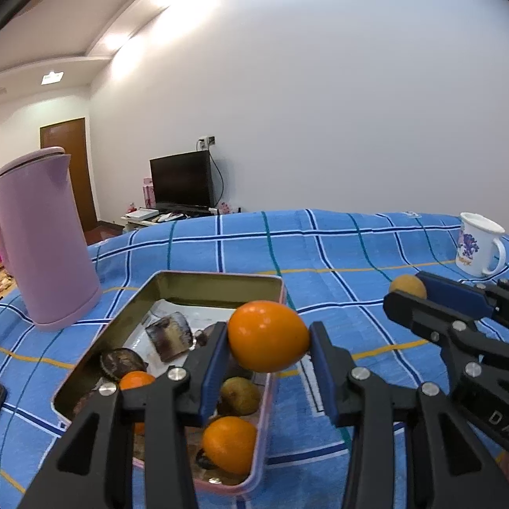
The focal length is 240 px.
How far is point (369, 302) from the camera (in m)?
0.272
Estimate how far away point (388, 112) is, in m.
0.959
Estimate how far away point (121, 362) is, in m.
0.155
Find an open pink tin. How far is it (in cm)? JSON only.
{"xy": [213, 279], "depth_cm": 25.6}
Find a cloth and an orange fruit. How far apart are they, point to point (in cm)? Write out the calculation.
Cloth: at (354, 251), depth ~ 37.4 cm
Orange fruit: at (268, 336), depth ~ 9.9 cm
Difference in the image plane ~ 15.1 cm
Depth difference = 37.4 - 9.9 = 27.5 cm
Distance = sqrt(difference in the image plane**2 + depth difference**2) = sqrt(15.1**2 + 27.5**2) = 31.4 cm
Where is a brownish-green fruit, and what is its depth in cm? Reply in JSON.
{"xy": [240, 396], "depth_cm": 14.5}
